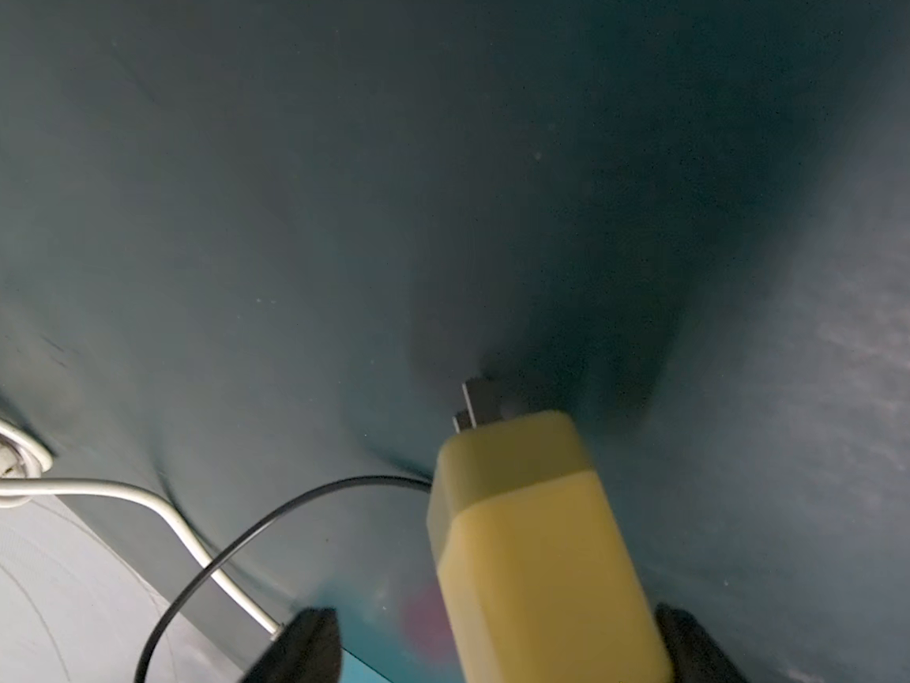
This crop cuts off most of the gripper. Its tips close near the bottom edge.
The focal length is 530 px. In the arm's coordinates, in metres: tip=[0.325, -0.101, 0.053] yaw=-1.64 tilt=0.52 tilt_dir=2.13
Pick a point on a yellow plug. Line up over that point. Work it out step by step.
Yellow plug: at (535, 584)
Spot straight below the gripper: (555, 449)
Error right in the image ≈ 0.008 m (measured in the arm's xy plane; from this camera angle, the point appears left of the landing spot)
Error up in the image ≈ 0.022 m (measured in the arm's xy plane; from this camera angle, the point appears below the landing spot)
Image right, in the arm's axes = (cos(yaw), sin(yaw)) = (cos(-1.64), sin(-1.64)) = (-0.069, -0.998)
Image up, in the arm's axes = (-sin(yaw), cos(yaw)) = (0.998, -0.069)
Move = error right × image right + error up × image up = 0.008 × (-0.069, -0.998) + 0.022 × (0.998, -0.069) = (0.021, -0.010) m
New position = tip + move = (0.325, -0.101) + (0.021, -0.010) = (0.346, -0.111) m
Distance to move = √(0.021² + (-0.010)²) = 0.023 m
Lined up already (within 0.02 m)? 0.023 ≥ 0.02, so no
